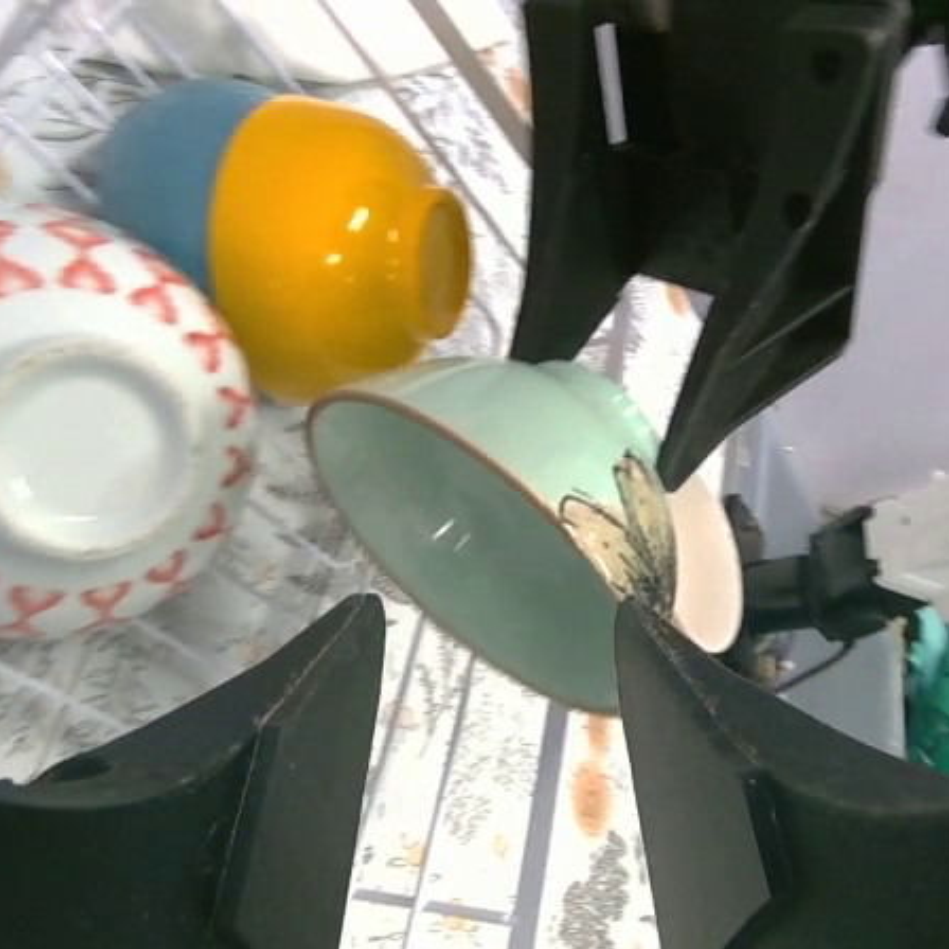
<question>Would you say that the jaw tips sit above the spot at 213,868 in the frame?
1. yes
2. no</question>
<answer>1.</answer>
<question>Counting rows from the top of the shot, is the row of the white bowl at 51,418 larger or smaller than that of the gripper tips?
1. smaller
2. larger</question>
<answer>1.</answer>
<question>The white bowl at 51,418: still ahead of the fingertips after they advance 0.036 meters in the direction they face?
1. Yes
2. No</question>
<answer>1.</answer>
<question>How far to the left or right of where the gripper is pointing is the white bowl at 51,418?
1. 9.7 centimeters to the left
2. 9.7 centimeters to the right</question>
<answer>1.</answer>
